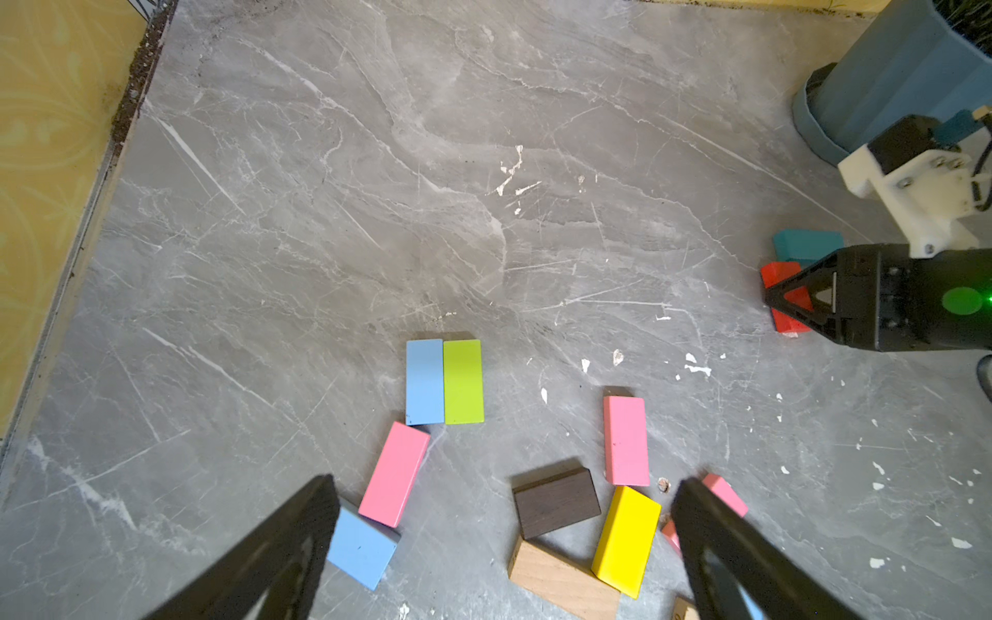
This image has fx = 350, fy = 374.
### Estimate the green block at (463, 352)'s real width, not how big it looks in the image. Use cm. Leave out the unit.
3.0

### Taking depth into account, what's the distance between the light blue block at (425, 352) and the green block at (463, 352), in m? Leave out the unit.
0.030

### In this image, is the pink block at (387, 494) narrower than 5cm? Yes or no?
yes

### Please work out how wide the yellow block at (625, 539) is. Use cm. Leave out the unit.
3.5

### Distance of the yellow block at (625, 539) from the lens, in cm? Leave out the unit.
24.9

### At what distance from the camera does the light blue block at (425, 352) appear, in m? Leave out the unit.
0.275

